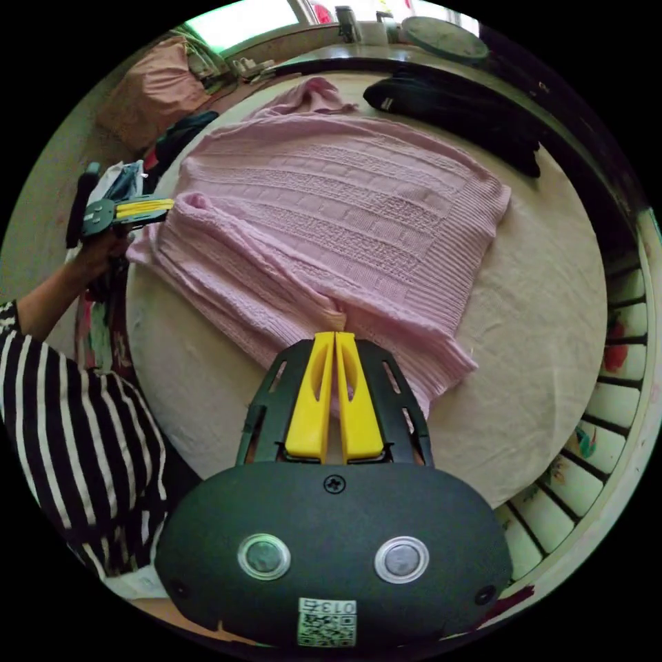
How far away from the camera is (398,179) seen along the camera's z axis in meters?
0.17

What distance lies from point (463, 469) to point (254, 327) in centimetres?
27.3

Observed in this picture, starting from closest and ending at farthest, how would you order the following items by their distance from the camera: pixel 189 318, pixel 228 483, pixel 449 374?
pixel 228 483, pixel 449 374, pixel 189 318

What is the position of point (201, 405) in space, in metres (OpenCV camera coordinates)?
(-0.181, 0.096, 0.220)

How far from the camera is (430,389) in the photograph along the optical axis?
0.523 feet

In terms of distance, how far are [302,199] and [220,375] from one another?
0.763 feet

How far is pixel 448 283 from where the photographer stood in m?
0.16

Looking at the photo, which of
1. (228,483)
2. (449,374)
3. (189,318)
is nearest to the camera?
(228,483)

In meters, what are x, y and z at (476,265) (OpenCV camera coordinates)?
(0.146, -0.072, 0.157)

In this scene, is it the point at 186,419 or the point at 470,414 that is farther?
the point at 186,419

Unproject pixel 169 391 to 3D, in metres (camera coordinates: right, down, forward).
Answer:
(-0.265, 0.089, 0.238)

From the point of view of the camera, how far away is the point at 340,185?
0.18 meters

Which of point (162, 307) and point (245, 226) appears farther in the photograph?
point (162, 307)

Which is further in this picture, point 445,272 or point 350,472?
point 445,272

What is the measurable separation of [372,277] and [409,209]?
9.0 cm

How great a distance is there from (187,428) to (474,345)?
394 mm

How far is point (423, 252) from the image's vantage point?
166 mm

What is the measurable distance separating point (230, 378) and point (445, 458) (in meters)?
0.26

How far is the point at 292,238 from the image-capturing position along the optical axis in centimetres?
19.1

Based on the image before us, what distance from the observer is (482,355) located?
157 mm

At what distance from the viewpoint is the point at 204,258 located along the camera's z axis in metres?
0.20

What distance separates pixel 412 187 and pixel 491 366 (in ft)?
0.69

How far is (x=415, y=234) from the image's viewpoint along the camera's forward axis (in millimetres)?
168
